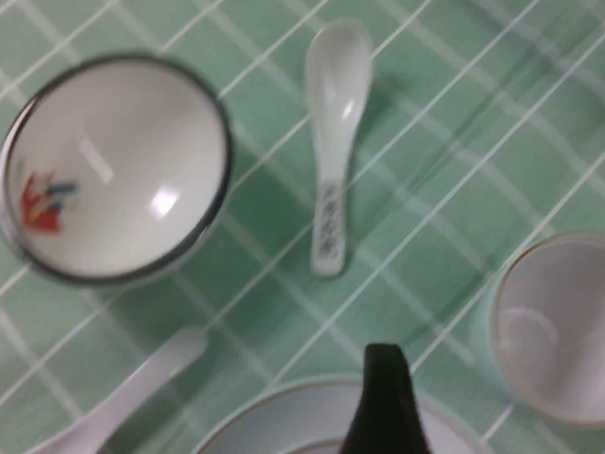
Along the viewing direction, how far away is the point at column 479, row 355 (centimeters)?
28.8
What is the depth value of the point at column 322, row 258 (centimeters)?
30.8
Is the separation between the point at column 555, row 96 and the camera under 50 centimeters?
Yes.
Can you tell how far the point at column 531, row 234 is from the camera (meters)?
0.312
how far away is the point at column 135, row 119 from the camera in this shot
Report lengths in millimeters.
307
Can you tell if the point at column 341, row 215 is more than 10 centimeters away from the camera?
Yes.
